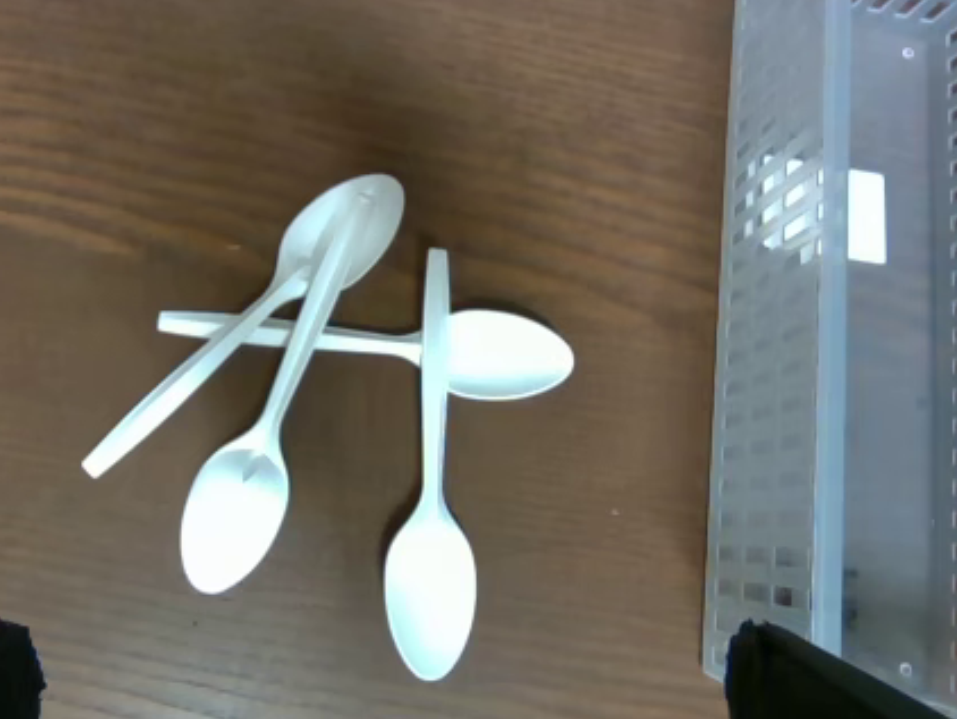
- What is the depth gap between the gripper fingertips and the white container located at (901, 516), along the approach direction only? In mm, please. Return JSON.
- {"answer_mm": 194}
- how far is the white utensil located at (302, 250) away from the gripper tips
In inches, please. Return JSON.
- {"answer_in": 9.0}
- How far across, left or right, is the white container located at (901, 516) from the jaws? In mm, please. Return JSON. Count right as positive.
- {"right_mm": 231}
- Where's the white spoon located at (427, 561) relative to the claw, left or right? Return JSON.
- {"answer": "right"}
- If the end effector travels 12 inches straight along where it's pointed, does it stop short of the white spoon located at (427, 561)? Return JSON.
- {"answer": false}
